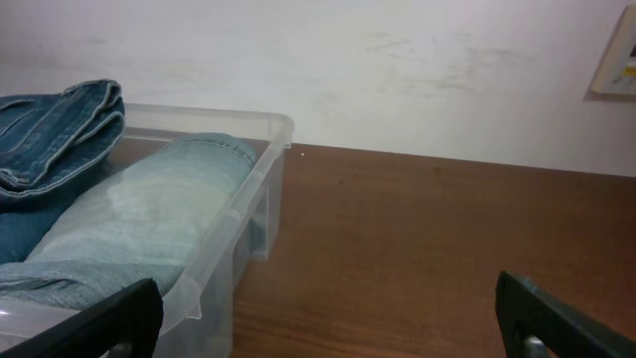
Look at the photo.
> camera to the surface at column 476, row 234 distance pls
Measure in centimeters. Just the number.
40.6
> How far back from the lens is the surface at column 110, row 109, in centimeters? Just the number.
33.5
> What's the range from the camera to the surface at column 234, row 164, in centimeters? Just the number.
30.6
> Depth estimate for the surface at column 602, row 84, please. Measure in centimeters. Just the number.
50.1
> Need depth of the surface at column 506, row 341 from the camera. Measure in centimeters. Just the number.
8.8
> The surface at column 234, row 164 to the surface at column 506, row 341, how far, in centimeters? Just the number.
26.0
